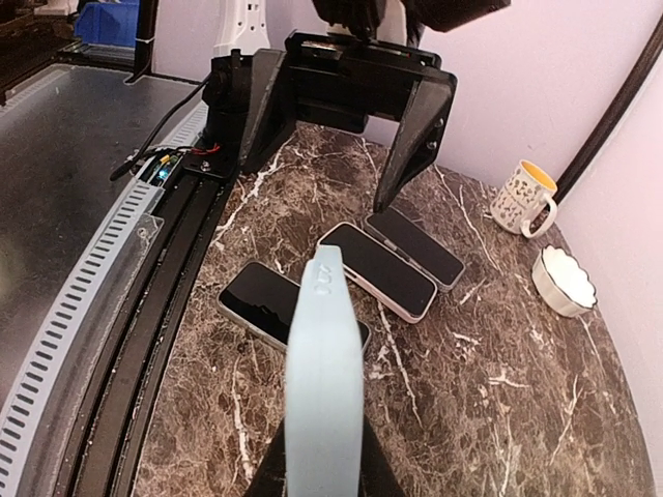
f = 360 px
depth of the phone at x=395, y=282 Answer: about 41.0 centimeters
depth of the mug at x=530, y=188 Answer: about 53.9 centimeters
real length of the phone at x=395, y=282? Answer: about 15.0 centimeters
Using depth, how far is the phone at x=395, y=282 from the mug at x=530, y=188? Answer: about 33.8 centimeters
